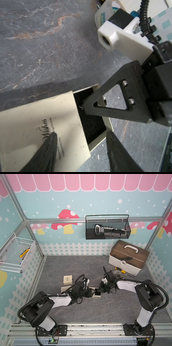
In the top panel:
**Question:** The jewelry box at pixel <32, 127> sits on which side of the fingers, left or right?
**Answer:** Left

